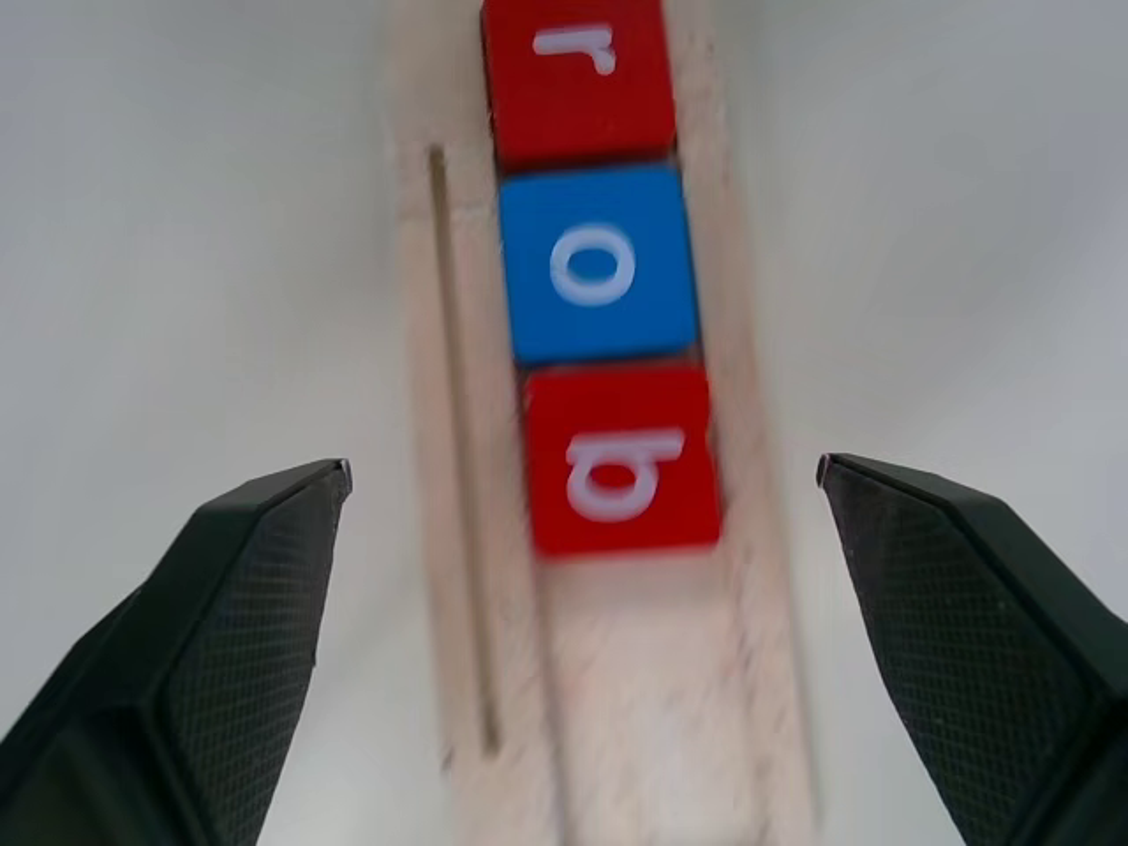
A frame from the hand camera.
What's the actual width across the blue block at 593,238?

3.2 cm

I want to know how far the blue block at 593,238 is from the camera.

12.3 cm

